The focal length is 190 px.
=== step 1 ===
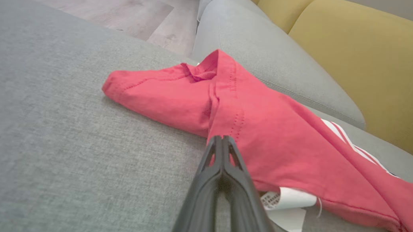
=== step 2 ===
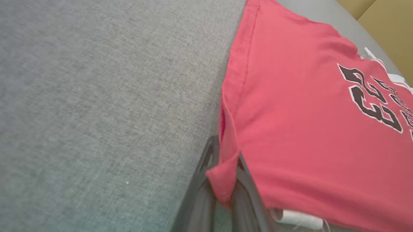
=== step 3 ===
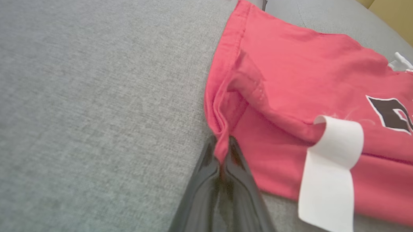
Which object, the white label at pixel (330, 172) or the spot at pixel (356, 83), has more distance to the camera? Given the white label at pixel (330, 172) and the spot at pixel (356, 83), the farther one from the lens is the spot at pixel (356, 83).
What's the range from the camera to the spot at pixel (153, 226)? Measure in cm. The spot at pixel (153, 226) has a depth from the camera of 7.2 cm.
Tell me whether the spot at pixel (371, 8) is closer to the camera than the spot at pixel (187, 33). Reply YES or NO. NO.
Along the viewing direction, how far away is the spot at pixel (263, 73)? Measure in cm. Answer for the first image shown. The distance from the camera to the spot at pixel (263, 73) is 48.7 cm.
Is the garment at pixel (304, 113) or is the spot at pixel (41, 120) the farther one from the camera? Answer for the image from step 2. Seen from the camera, of the garment at pixel (304, 113) and the spot at pixel (41, 120) the further one is the garment at pixel (304, 113).
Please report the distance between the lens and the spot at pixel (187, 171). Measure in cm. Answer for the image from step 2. The image puts the spot at pixel (187, 171) at a depth of 9.9 cm.
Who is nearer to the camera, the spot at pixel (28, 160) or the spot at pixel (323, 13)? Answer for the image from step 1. Of the spot at pixel (323, 13) and the spot at pixel (28, 160), the one nearer the lens is the spot at pixel (28, 160).
